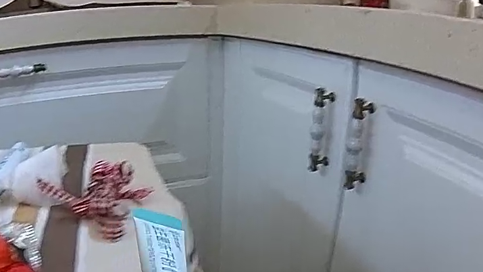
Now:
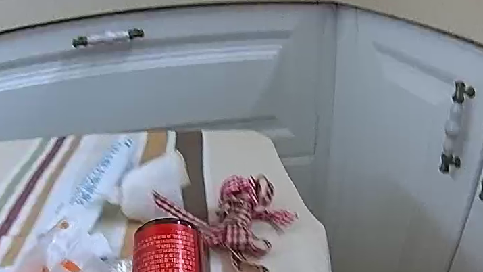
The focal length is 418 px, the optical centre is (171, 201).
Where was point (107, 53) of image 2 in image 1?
[14, 86]
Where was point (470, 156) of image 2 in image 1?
[336, 153]
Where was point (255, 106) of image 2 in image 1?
[148, 132]
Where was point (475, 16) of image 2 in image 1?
[330, 29]
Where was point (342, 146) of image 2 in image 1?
[231, 166]
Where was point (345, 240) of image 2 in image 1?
[241, 253]
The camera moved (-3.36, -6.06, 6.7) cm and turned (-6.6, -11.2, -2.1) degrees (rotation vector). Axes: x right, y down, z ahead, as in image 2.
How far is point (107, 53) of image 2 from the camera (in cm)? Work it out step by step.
Match in image 1: (14, 86)
Lens distortion: too large to triangulate
Depth: about 68.4 cm
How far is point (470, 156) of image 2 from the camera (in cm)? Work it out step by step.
Match in image 1: (336, 153)
Lens distortion: too large to triangulate
Depth: about 41.7 cm
